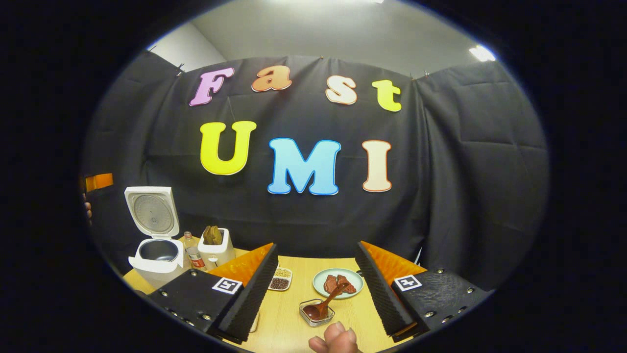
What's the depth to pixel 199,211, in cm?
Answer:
About 68.7 cm.
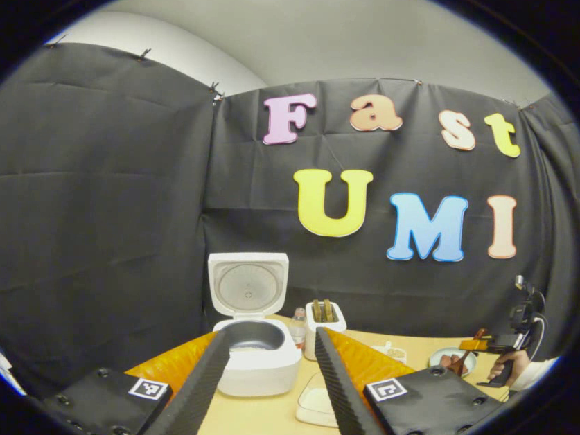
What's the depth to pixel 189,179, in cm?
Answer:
About 114.4 cm.
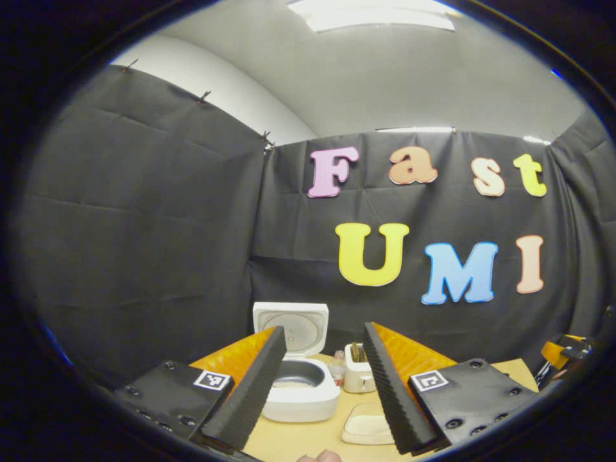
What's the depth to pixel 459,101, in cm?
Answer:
About 145.5 cm.
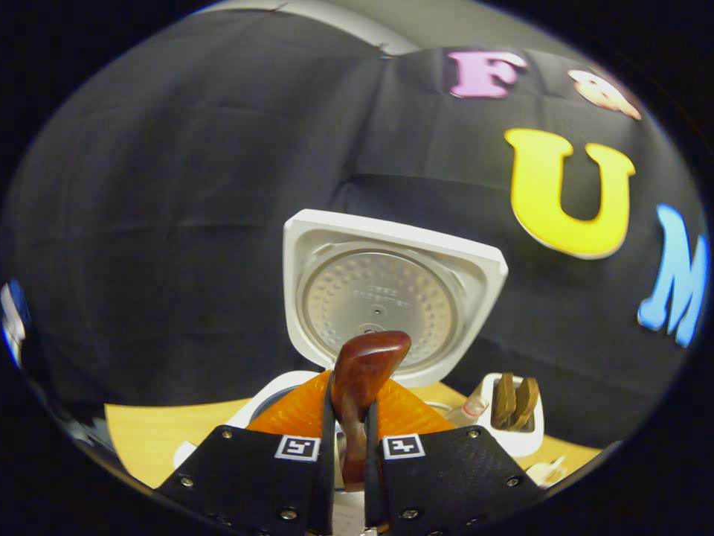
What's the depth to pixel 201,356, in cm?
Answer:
About 72.0 cm.
